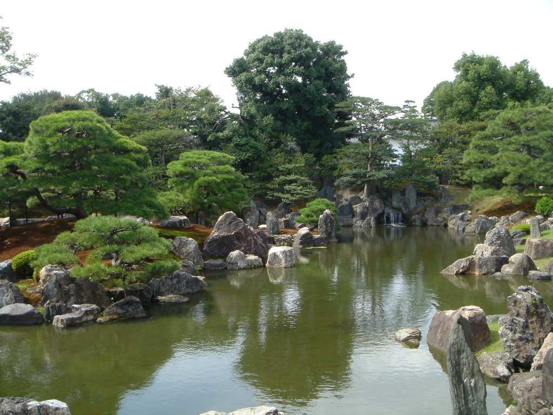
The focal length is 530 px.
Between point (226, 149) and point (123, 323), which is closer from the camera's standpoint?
point (123, 323)

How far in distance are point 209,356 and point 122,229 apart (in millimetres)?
5947

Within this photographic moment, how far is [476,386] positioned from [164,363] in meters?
6.60

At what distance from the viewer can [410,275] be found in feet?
66.6

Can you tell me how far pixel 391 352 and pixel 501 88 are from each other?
4089cm

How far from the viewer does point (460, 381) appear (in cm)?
741

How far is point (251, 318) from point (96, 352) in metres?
4.33

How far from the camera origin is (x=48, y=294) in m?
14.9

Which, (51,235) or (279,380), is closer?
(279,380)

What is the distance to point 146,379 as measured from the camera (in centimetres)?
1054

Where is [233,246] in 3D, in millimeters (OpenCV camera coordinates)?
(-1963, 1768, 23703)

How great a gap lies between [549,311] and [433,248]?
17.1m

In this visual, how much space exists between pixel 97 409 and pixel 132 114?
3268 cm

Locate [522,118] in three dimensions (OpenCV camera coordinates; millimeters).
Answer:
(15724, -5679, 33562)

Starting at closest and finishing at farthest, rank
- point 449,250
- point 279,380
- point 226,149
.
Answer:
point 279,380
point 449,250
point 226,149

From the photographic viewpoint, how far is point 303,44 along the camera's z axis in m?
44.8

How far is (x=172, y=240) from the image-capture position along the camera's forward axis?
22.8 metres

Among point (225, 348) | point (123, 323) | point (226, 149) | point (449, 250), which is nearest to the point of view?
point (225, 348)

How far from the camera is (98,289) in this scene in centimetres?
1528

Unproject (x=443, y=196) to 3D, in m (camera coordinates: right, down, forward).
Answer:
(13.31, -0.84, 41.94)

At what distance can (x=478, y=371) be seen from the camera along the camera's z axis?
7434 mm

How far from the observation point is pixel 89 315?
14445mm

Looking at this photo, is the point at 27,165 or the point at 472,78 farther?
the point at 472,78
